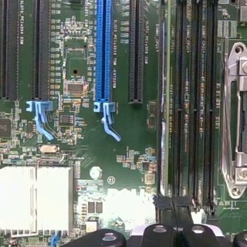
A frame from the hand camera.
the ram at (165,77) to the surface at (199,17) straight line - 4.6 centimeters
the ram at (165,77) distance from lens - 19.7 centimeters
the surface at (142,109) range from camera - 20.2 centimeters
true distance the surface at (5,60) to the surface at (143,166) - 11.2 centimeters
